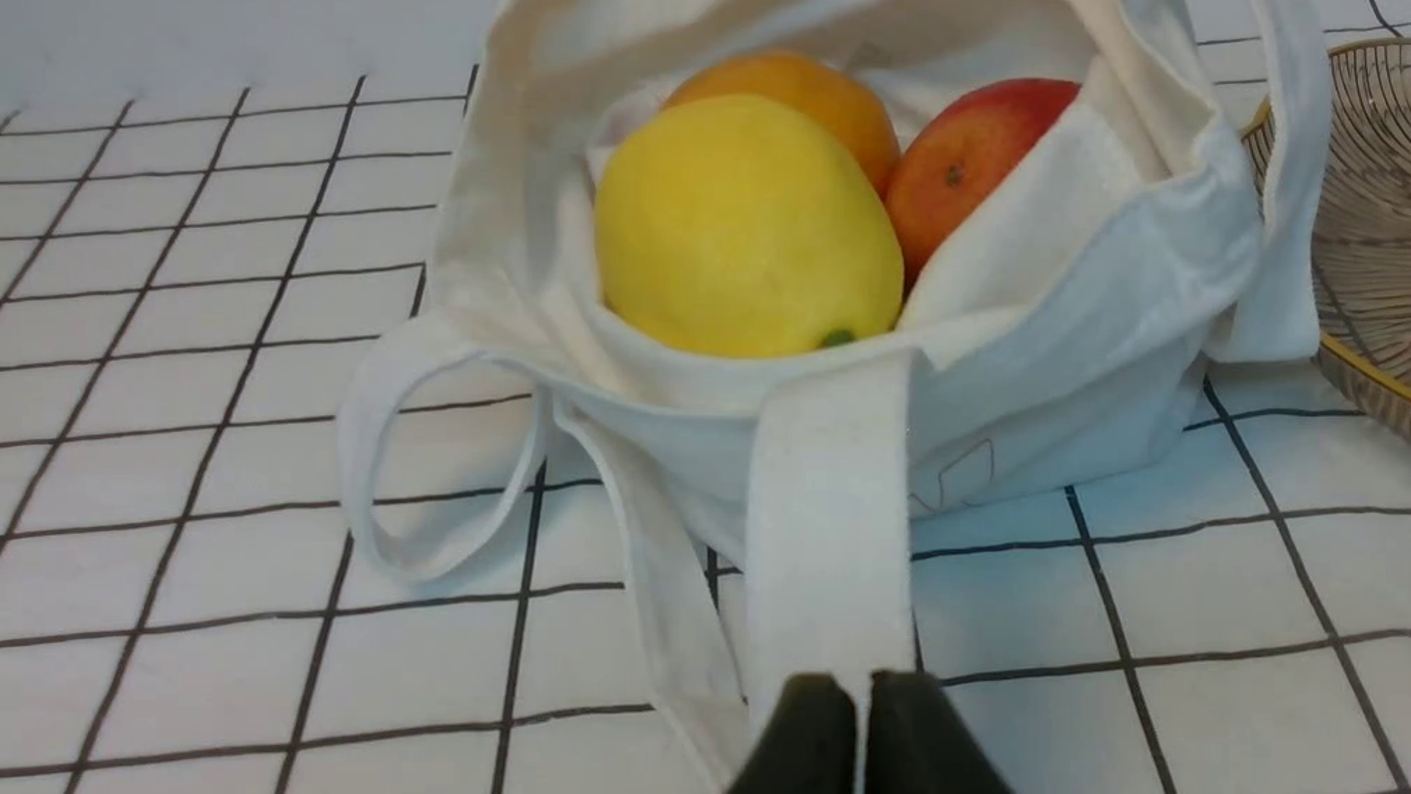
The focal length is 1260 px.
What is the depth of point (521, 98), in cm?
34.3
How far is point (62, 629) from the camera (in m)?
0.310
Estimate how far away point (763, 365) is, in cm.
24.3
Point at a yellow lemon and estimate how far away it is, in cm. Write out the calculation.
Pixel: (749, 250)
Opposite edges: (595, 226), (890, 226)
Apparent size = 890 − 595 = 295 px
True size ≈ 6.4 cm
Depth = focal length × true size ÷ apparent size = 1260 × 6.4 ÷ 295 = 27.3 cm
